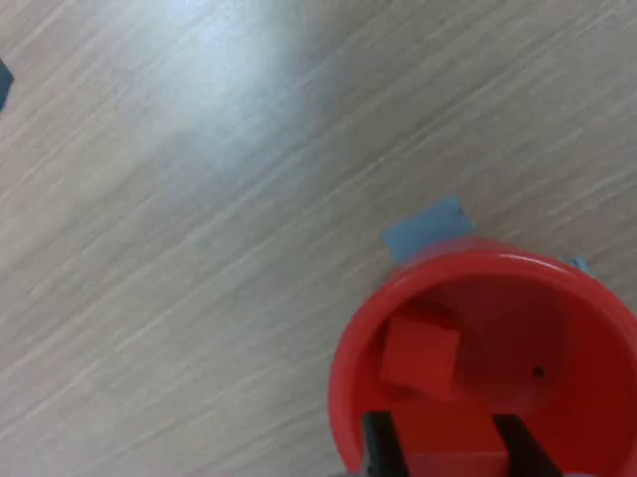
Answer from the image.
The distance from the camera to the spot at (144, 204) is 262 mm.
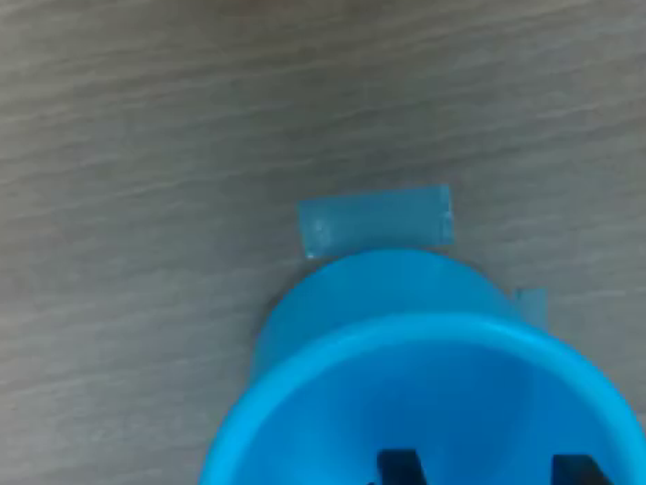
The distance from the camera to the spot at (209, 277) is 246 mm.
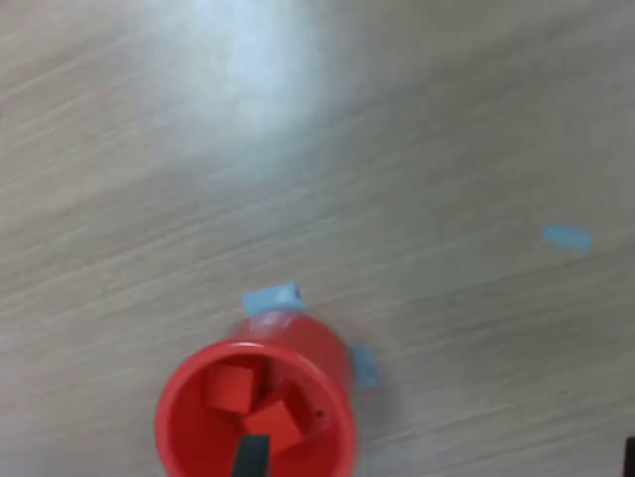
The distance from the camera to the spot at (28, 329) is 369 mm.
